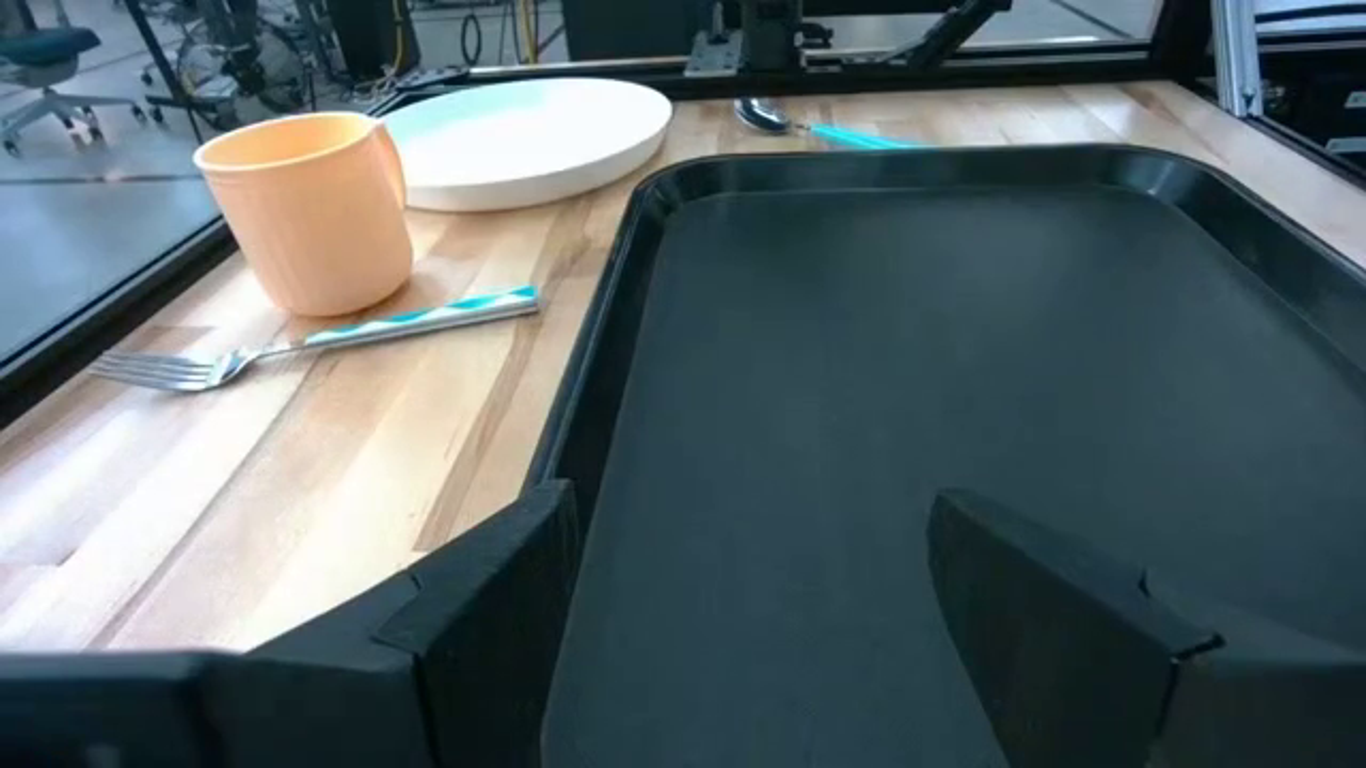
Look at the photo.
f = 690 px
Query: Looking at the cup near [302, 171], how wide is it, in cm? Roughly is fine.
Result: 9 cm
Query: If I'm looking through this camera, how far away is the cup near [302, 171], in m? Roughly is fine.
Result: 0.33 m
